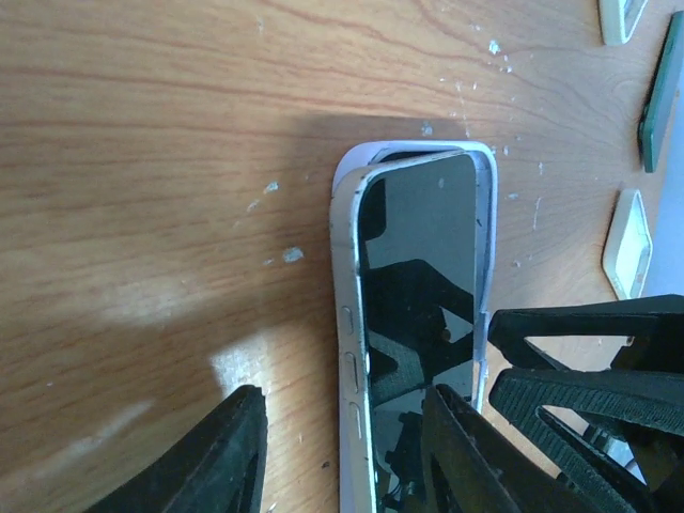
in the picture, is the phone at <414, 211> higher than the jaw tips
Yes.
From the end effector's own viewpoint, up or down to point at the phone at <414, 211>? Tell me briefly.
Move up in the image.
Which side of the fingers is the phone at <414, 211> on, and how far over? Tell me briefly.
Something like 0.019 m right.
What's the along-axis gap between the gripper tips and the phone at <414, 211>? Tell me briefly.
0.036 m from the fingertips.
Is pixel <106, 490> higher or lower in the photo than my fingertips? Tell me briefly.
In the photo, pixel <106, 490> appears lower than the fingertips.
